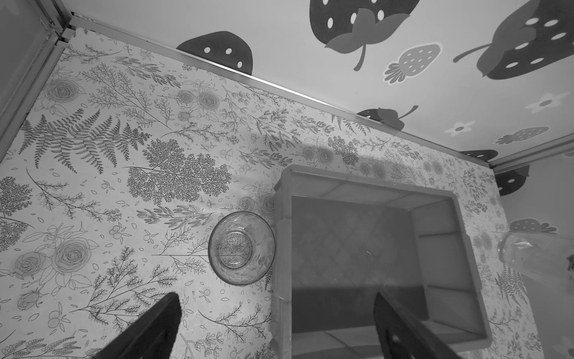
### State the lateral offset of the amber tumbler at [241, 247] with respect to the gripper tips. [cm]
left 5.8

